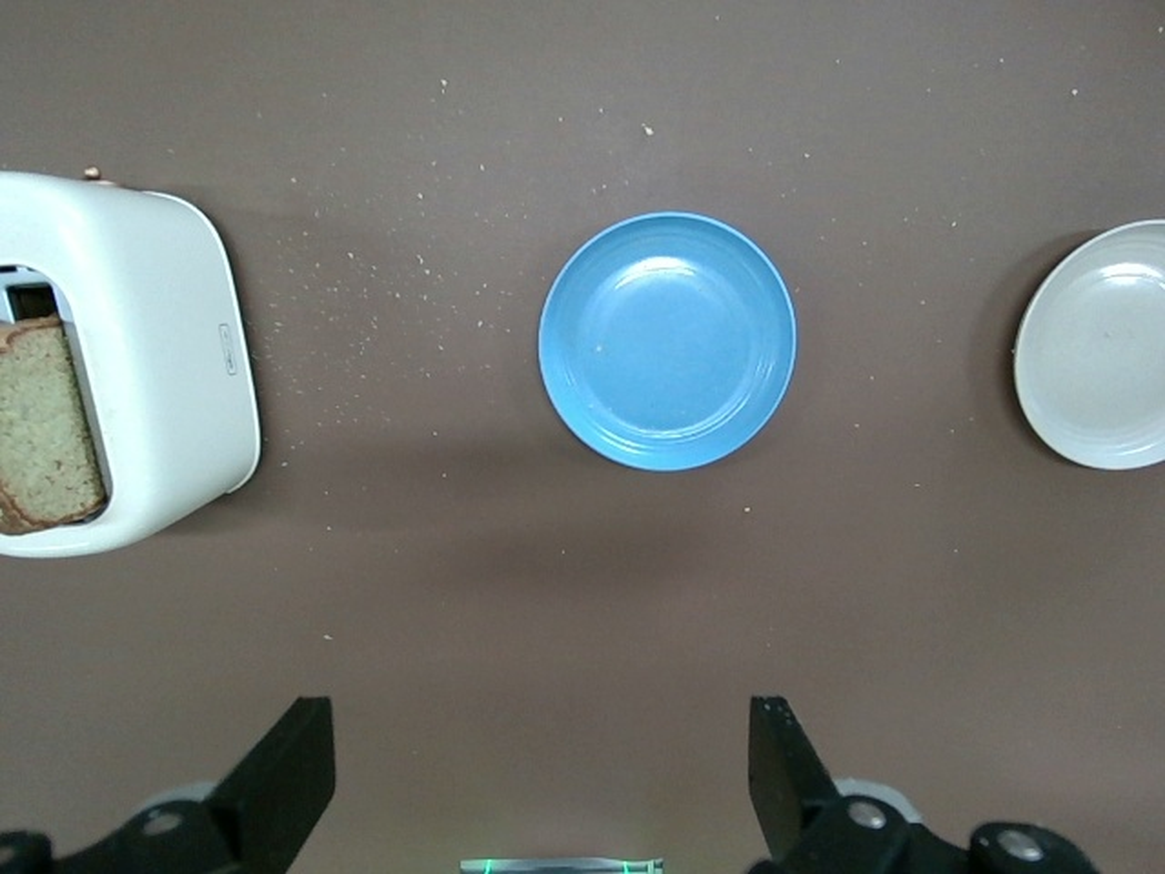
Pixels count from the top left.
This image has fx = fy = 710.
Planning a pinch grasp on the blue plate at (668, 326): how wide is it (centimeters)? -> 19.9 cm
What's the camera's distance to the blue plate at (668, 326) (centimeters)? -> 55.8 cm
